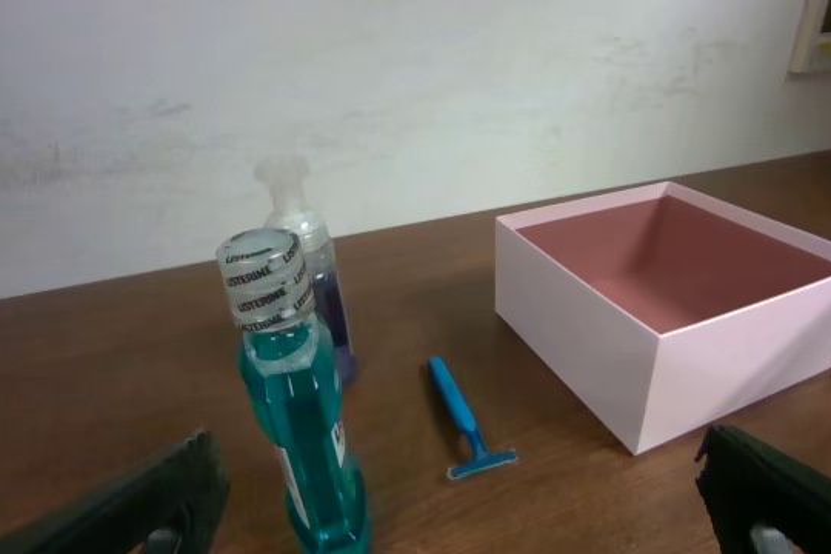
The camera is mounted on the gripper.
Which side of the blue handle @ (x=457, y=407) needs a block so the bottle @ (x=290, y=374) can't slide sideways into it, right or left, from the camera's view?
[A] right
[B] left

B

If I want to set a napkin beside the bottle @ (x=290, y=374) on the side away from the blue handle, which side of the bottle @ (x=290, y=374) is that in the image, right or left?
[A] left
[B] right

A

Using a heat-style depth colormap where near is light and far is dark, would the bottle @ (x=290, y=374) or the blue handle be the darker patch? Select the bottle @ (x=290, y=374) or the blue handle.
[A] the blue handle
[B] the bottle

A

